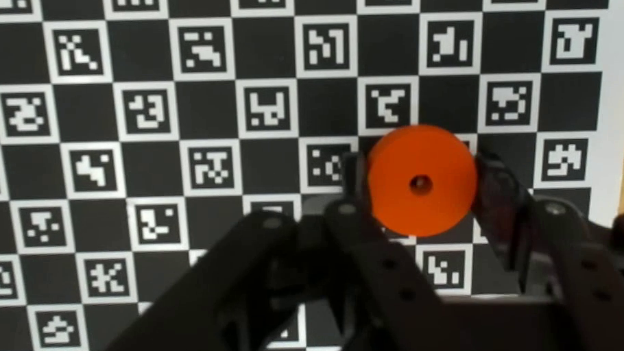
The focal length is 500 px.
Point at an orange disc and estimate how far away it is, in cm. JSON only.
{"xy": [421, 162], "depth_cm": 15.9}
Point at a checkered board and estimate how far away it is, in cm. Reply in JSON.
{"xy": [140, 87], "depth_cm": 16.4}
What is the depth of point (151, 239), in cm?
17.6
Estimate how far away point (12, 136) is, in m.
0.168
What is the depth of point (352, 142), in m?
0.169
